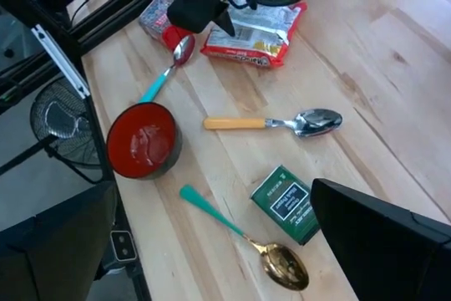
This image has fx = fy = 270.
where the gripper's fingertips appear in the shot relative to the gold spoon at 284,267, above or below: above
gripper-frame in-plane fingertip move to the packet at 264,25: right by 9 cm, up by 8 cm
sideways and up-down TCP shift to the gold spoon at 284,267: right by 9 cm, down by 18 cm
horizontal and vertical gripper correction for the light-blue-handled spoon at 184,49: left by 3 cm, up by 5 cm
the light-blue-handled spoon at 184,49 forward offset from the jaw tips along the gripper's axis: 40 cm
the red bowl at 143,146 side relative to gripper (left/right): left
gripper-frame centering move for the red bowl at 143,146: left by 9 cm, down by 9 cm
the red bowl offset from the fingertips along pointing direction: 29 cm
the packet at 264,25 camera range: 40 cm
